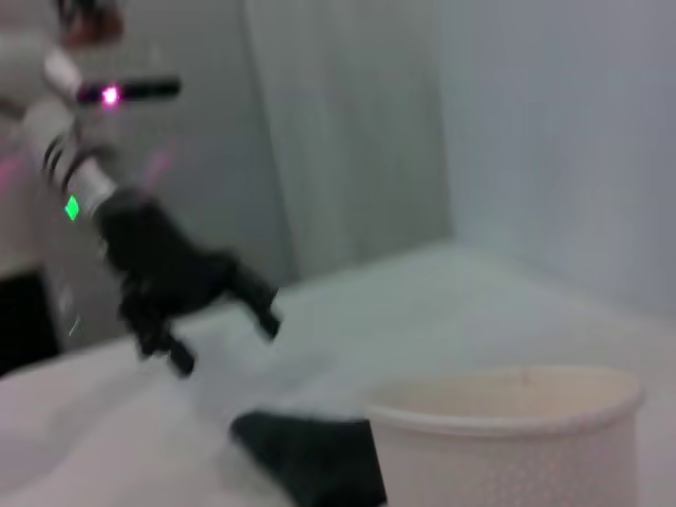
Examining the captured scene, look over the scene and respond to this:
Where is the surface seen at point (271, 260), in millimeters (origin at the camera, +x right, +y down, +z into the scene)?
(-203, 14, 1774)

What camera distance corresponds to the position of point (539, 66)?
63.0cm

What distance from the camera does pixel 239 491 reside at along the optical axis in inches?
17.30

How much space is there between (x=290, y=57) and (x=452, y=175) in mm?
733

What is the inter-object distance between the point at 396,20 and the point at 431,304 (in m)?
0.538

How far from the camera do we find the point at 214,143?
1.633 metres

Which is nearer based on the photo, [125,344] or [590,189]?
[590,189]

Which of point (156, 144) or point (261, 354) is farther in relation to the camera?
point (156, 144)

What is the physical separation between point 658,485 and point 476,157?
1.552 ft

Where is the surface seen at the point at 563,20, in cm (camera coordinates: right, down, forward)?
(19.7, -21.2, 58.3)

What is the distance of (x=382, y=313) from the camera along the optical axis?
26.24 inches

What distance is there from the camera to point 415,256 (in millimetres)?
810

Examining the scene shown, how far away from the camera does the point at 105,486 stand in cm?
47.0

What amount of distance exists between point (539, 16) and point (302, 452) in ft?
1.490

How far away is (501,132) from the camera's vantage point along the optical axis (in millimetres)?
718

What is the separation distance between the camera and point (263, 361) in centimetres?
61.1

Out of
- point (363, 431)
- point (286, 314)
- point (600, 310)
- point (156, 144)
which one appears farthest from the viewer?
point (156, 144)
